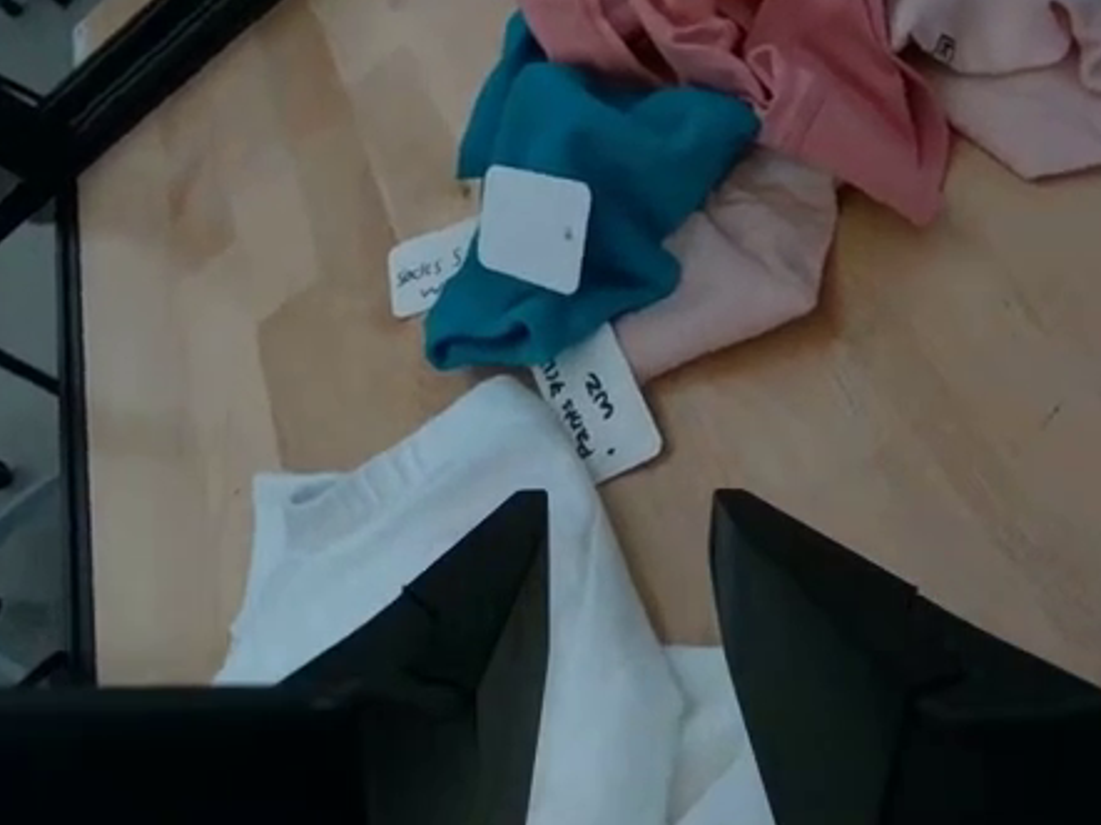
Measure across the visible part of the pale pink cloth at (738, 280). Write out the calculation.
True span ≈ 4.8 cm
Endpoints: (680, 227), (783, 322)
Apparent span = √((783 − 680)² + (322 − 227)²) = 140 px
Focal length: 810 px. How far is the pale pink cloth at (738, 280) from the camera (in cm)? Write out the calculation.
Distance from the camera = focal length × true span / apparent span = 810 × 4.8 / 140 = 27.8 cm
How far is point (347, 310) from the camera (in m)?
0.37
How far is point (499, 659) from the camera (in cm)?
6.5
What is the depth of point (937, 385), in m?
0.23
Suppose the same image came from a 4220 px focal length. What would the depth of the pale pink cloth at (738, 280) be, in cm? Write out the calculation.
Distance from the camera = focal length × true span / apparent span = 4220 × 4.8 / 140 = 144.7 cm
